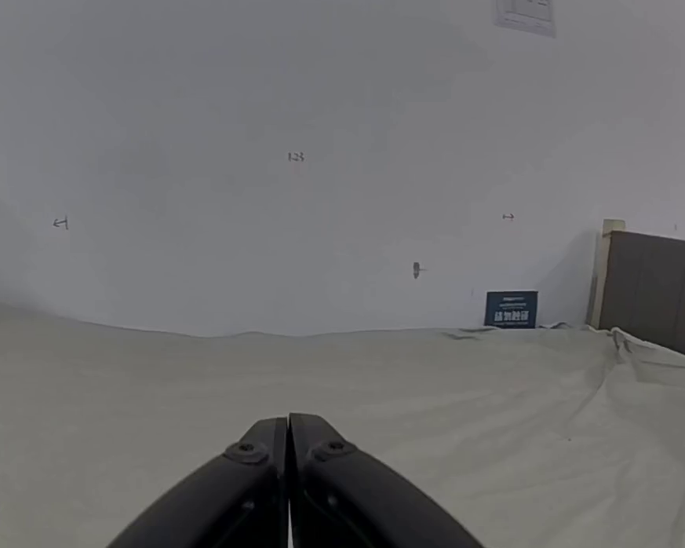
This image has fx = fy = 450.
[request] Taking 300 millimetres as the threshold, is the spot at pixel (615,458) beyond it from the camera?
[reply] yes
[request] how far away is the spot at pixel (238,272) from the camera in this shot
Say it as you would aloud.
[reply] one thousand one hundred fifty millimetres
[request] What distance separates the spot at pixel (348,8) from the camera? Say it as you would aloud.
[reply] one thousand sixty millimetres
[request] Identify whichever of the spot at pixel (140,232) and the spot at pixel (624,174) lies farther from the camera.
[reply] the spot at pixel (624,174)
